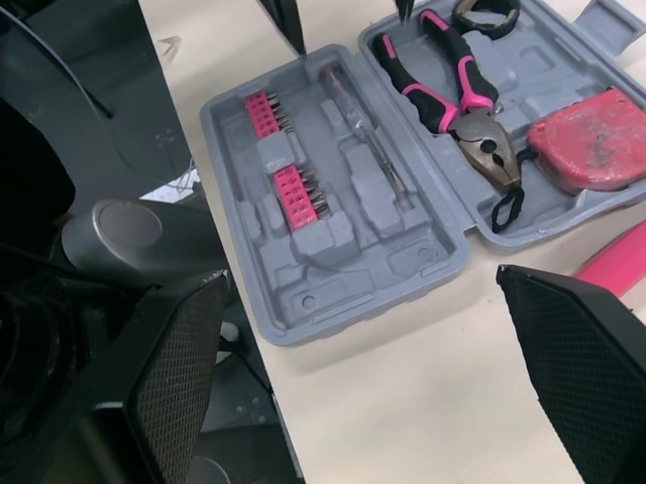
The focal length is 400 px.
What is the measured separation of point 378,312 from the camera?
21.2 centimetres

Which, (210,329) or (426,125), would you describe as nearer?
(210,329)

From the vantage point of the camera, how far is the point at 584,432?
0.228ft

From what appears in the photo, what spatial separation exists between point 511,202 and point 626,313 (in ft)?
0.54

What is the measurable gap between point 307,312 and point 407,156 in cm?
11.1

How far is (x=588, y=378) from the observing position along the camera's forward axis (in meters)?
0.07

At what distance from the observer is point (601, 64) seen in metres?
0.24

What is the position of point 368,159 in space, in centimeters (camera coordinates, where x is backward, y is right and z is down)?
(-24.8, 2.7, -5.3)

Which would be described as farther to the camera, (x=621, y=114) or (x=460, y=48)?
(x=460, y=48)

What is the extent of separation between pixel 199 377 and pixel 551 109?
0.25 metres

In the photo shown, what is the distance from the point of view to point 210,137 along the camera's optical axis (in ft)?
0.92

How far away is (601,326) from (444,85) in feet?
0.77

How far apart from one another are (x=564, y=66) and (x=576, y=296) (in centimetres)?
24.0

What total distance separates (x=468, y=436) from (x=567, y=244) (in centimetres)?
11.2

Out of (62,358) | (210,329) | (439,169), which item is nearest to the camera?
(210,329)

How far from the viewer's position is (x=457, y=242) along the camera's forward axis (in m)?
0.21

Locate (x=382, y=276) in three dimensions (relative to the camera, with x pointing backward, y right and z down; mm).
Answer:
(-219, 31, 18)

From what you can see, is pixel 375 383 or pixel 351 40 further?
pixel 351 40

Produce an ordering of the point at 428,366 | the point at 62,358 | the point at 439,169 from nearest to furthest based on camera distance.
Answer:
the point at 428,366, the point at 439,169, the point at 62,358

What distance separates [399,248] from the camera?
0.22 metres

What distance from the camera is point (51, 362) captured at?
272 mm

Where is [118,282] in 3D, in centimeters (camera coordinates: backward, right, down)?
(-36.3, -19.2, 3.6)

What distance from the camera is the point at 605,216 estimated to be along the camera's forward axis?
8.27 inches
